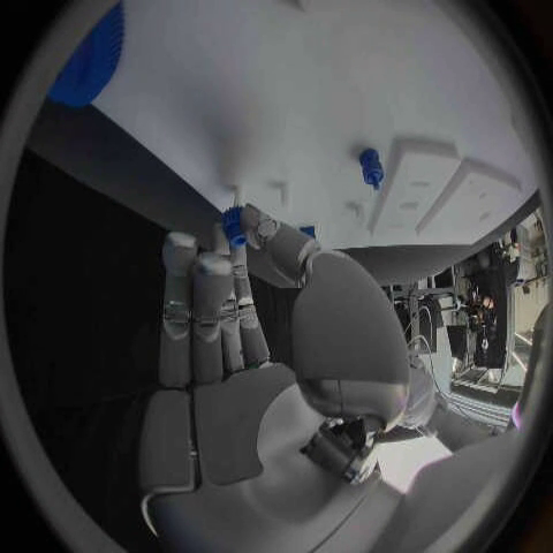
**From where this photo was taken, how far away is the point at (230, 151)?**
9.2 cm

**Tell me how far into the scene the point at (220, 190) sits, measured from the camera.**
13.0 cm

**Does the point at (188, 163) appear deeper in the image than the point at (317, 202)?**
No

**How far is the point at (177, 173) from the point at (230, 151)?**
5.3 cm

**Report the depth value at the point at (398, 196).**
10.0 cm

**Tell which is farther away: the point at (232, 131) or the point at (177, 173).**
The point at (177, 173)

